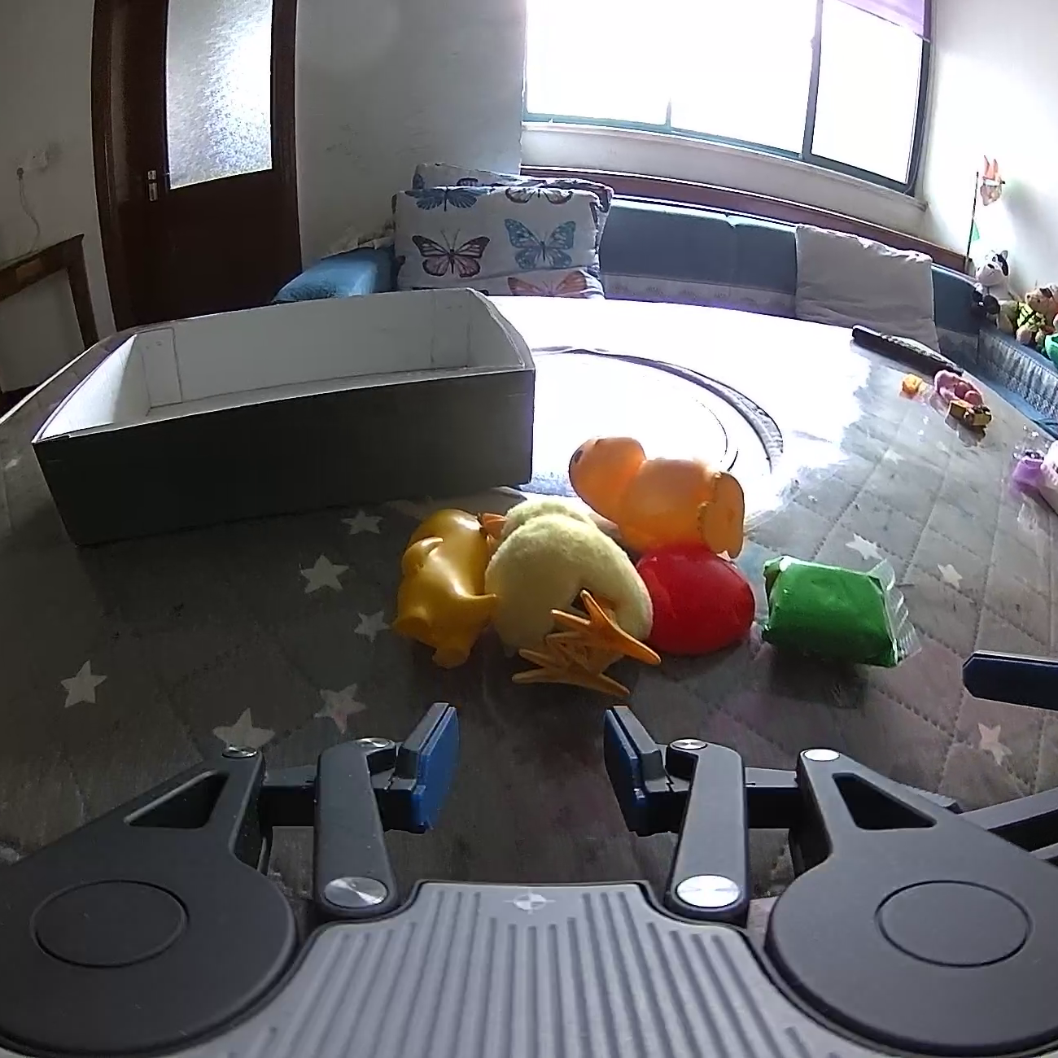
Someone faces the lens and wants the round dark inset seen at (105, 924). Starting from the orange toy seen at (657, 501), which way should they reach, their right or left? Right.
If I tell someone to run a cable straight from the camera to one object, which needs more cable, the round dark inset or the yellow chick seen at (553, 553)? The yellow chick.
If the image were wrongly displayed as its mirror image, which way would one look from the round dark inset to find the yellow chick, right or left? Left.
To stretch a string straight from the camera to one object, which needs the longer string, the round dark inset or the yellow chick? The yellow chick.
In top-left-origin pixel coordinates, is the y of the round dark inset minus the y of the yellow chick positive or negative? Positive.
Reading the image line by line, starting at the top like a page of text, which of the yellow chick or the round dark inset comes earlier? The yellow chick.
